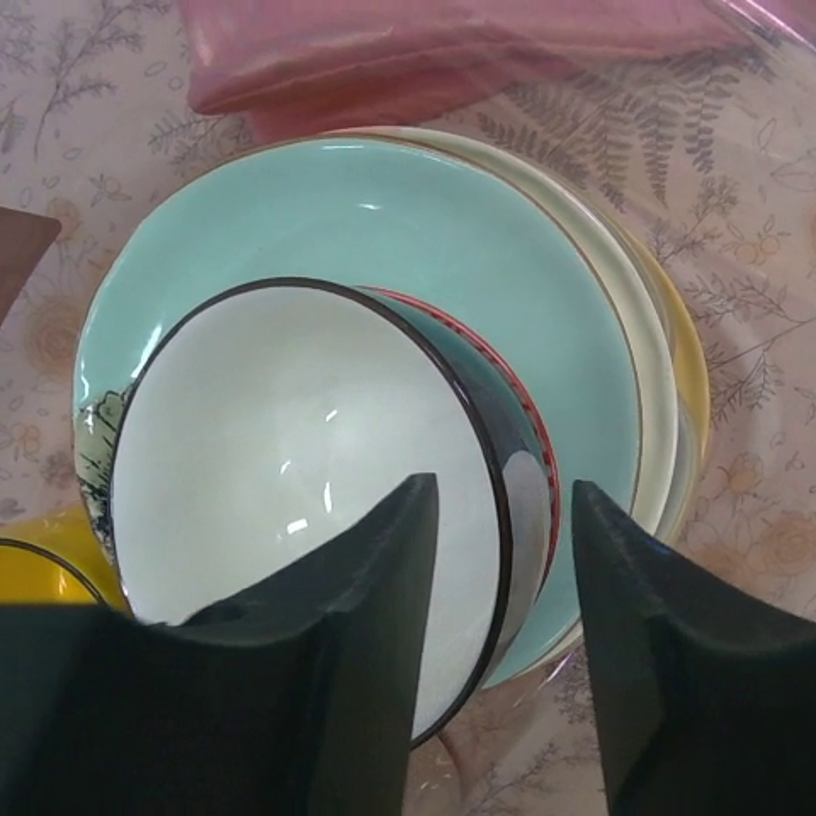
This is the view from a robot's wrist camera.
### Which direction, left or right, aligns the end effector with the pink cloth at 305,63? Use a full sentence.
The lateral correction needed for the pink cloth at 305,63 is to the left.

### Which direction, left or right, aligns the end effector with the blue-rimmed plate at 407,220? Use a full sentence.
The lateral correction needed for the blue-rimmed plate at 407,220 is to the left.

### Which direction, left or right, aligns the end effector with the yellow mug at 43,560? Use a full sentence.
The lateral correction needed for the yellow mug at 43,560 is to the left.

### What's the distance to the yellow mug at 43,560 from the camera position? A rough figure will do. Use a full sentence.
The camera sees the yellow mug at 43,560 at a depth of 10 in.

### Along the gripper's pointing direction, how far is the fingertip plane from the blue-rimmed plate at 407,220? A rough figure will do. Use a full sentence.
Counting only the direction the gripper points, the blue-rimmed plate at 407,220 is ahead of the jaw tips by 4 in.

### By how much should the gripper move forward to bring its tips level with the pink cloth at 305,63? A rough figure will do. Use a full sentence.
The pink cloth at 305,63 lies ahead of the gripper tips, along the gripper axis, by 7 in.

